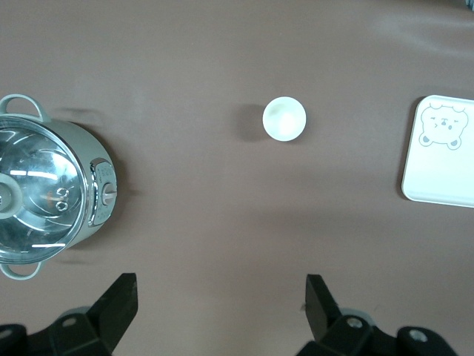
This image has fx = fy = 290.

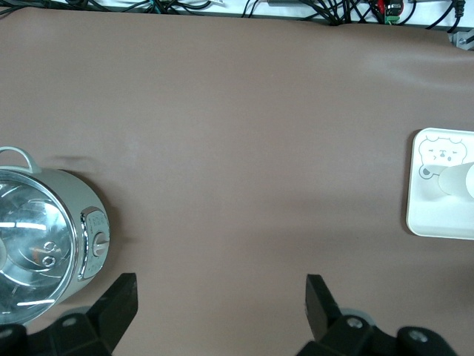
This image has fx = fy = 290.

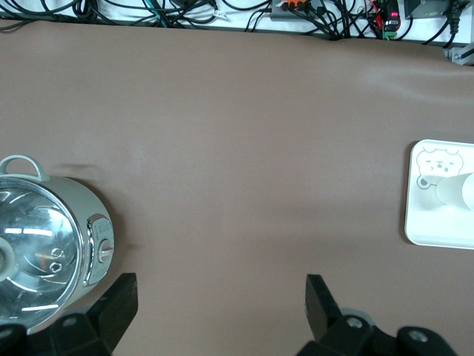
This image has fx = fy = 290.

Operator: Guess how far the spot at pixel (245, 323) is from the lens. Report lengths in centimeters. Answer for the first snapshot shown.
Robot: 63.9
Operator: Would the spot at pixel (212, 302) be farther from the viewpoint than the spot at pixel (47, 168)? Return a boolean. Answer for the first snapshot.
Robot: true
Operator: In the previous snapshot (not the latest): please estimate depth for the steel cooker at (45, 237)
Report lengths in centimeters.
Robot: 51.5
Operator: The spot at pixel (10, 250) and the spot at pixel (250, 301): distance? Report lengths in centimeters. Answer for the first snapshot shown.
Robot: 46.4
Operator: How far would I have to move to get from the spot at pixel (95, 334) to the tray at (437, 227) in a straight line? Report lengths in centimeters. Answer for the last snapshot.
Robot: 68.5
